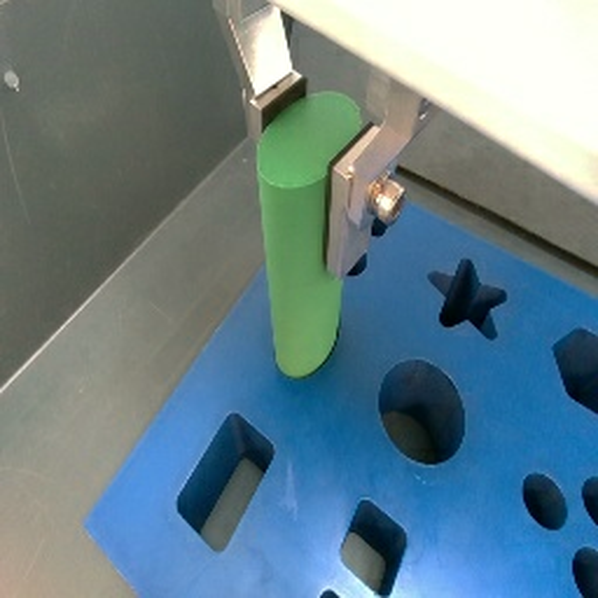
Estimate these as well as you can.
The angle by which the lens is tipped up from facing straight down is 38°.
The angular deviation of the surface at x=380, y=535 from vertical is 1°.
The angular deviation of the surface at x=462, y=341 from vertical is 89°.
